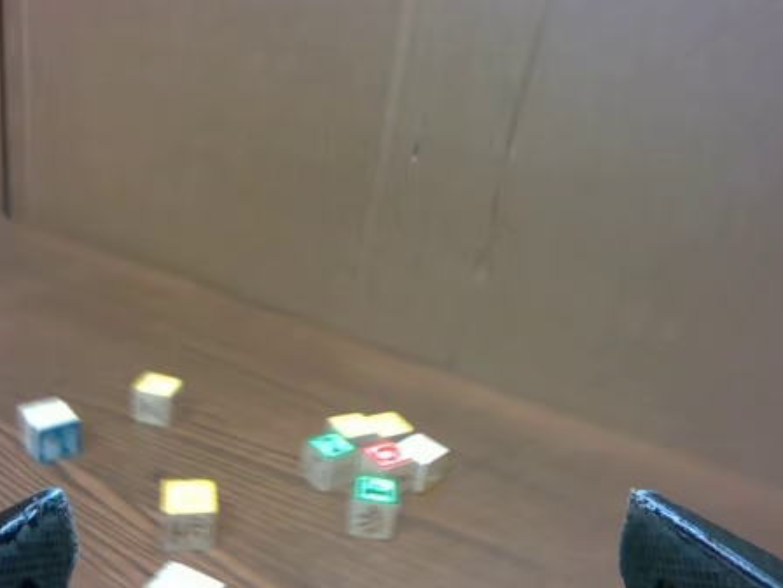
Along the tool axis, the small yellow-and-cream wooden letter cube at (187,496) sits beyond the tool tip by 0.20 metres.
